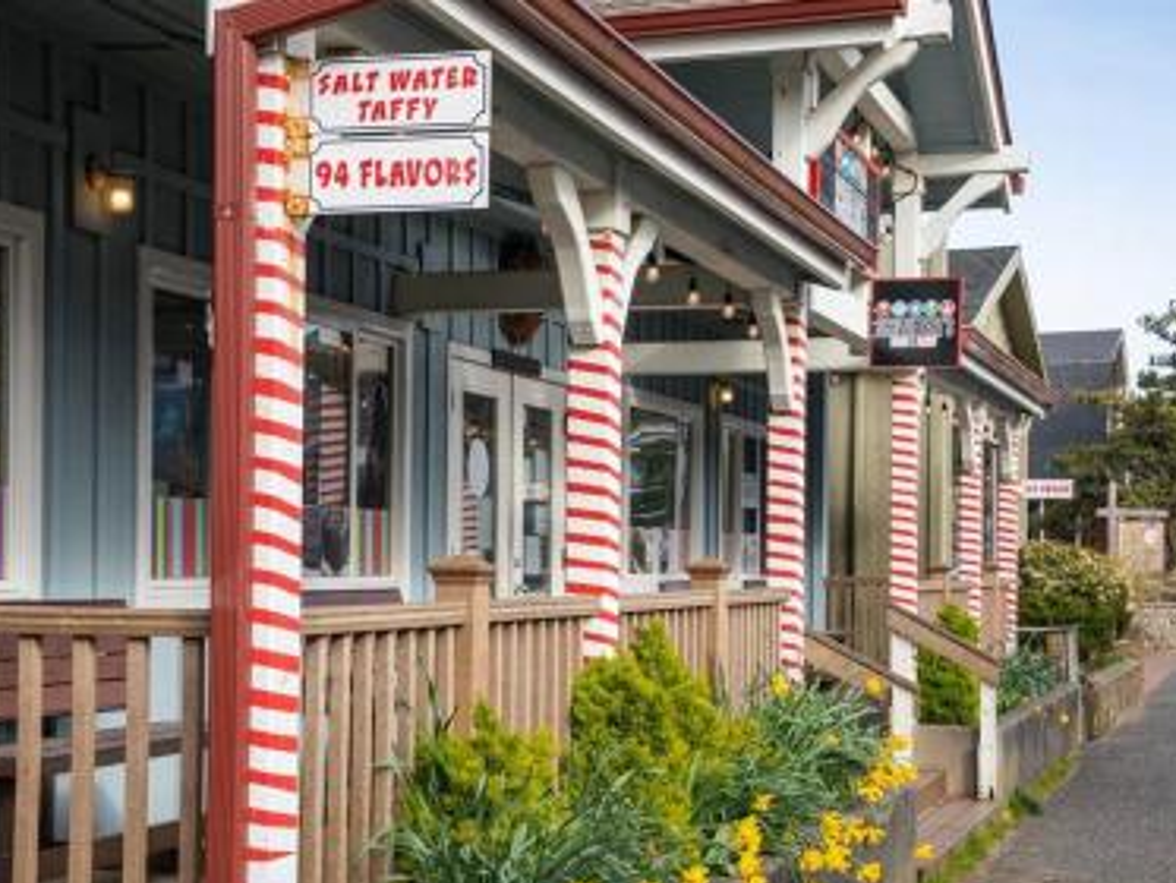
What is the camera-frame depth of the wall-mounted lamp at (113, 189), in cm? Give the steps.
Edge pixels: (90, 154), (130, 215)
Physical size across the line of sight ≈ 29.0 cm
Size in the image = √((130 − 90)² + (215 − 154)²) = 73 px
Focal length ≈ 1950 px
Distance = focal length × physical size / size in the image = 1950 × 29.0 / 73 = 774.7 cm
